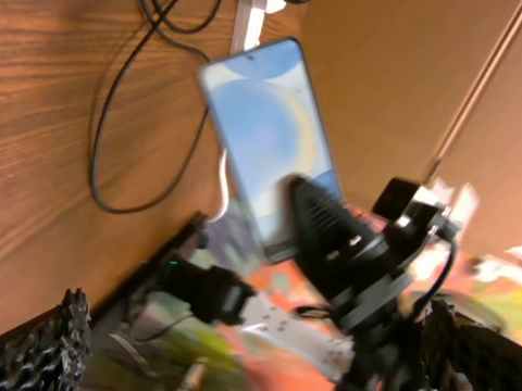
> Say the move that gets the fingers lined up with the phone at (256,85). Use a full sentence.
Lining the jaws up with the phone requires a translation of 0.3 centimeters left and 3.2 centimeters up.
> Still short of the phone after the jaws advance 42 centimeters straight ahead? True or false?
false
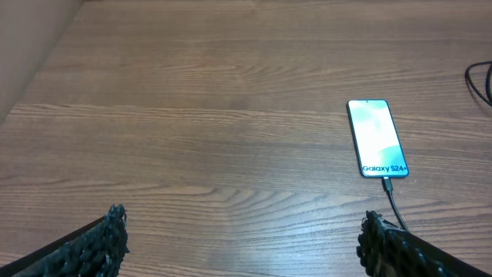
> Still short of the phone after the jaws advance 20 centimeters straight ahead? True or false?
true
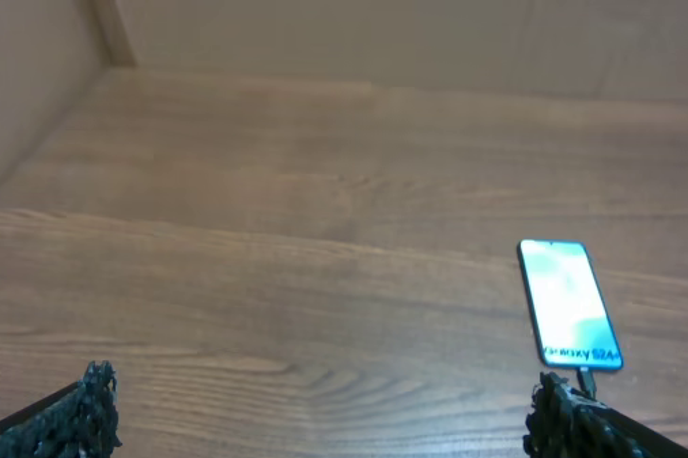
> Still short of the phone after the jaws advance 60 centimeters straight ahead? True or false?
false
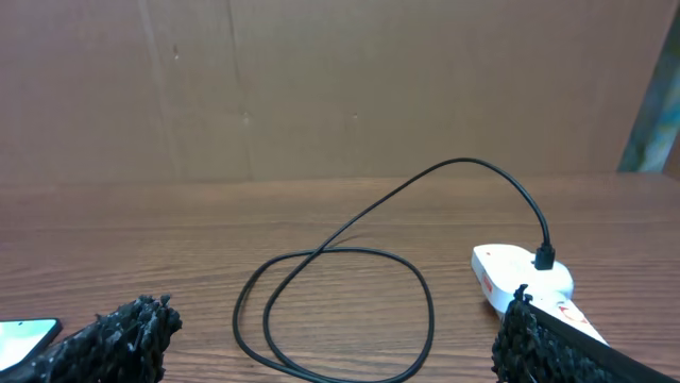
> Still short of the phone after the jaws advance 30 centimeters straight ahead? True or false?
false
